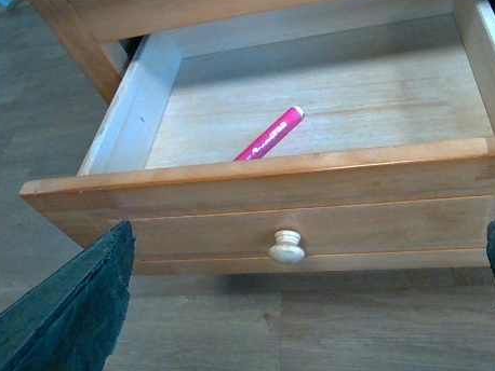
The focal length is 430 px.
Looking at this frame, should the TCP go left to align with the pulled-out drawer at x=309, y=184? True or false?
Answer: False
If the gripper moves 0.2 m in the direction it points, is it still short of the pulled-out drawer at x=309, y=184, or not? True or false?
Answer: False
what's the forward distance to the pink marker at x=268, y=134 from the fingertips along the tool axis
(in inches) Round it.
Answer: 11 in
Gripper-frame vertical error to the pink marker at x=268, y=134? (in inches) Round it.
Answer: 5 in down
